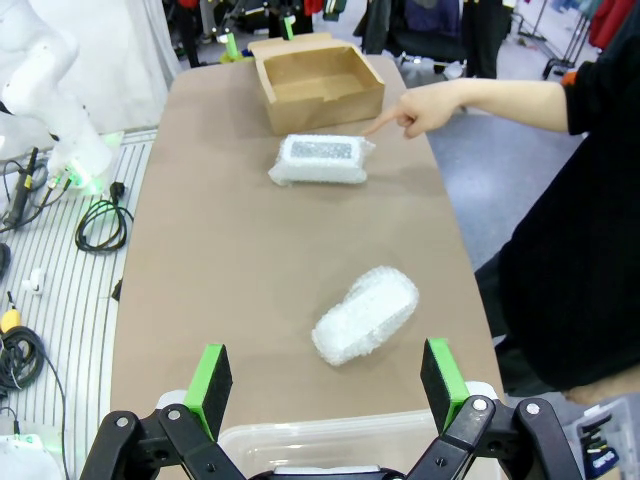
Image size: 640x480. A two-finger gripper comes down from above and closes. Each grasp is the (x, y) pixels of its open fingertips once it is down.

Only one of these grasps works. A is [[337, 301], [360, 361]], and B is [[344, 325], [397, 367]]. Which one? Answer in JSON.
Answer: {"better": "A", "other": "finger_hits_object"}

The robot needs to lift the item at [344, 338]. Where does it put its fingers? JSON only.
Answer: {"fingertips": [[340, 298], [390, 341]]}

